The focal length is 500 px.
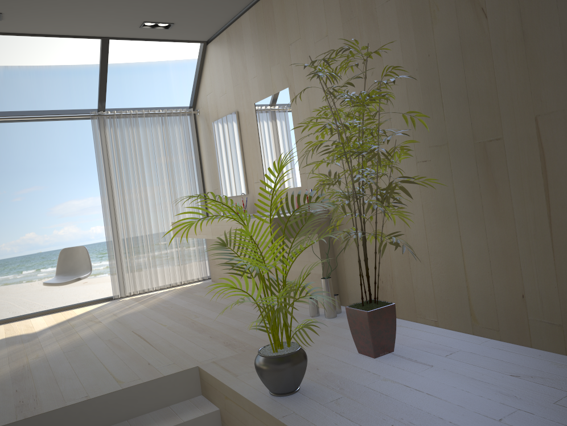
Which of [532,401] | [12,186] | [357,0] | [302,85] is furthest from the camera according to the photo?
[12,186]

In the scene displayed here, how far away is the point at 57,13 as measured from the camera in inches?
170

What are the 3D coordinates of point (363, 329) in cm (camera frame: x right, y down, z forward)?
(44, 63, 279)

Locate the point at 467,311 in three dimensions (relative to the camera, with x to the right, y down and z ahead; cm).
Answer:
(107, 57, 297)

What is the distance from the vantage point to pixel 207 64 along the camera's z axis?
5708 millimetres

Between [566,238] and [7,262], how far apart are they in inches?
588

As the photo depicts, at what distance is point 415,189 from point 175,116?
367 cm

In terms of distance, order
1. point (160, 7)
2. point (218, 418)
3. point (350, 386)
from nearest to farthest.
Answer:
point (350, 386) → point (218, 418) → point (160, 7)

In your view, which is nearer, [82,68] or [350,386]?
[350,386]

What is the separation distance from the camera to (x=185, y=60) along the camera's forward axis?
15858 mm

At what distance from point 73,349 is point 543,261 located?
10.5ft

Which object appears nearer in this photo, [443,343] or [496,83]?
[496,83]

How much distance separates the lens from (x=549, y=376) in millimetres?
2268

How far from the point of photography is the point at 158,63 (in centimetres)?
1568

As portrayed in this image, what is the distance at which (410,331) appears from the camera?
317 centimetres

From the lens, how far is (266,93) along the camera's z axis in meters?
4.63

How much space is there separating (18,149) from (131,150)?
34.5ft

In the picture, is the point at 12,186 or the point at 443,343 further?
the point at 12,186

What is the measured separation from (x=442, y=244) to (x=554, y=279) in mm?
702

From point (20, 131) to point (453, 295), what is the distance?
47.6 ft

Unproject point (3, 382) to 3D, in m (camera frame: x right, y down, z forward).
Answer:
(-1.76, 1.06, 3.24)

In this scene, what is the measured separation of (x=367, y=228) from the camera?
3.64 m

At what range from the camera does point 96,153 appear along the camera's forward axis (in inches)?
219
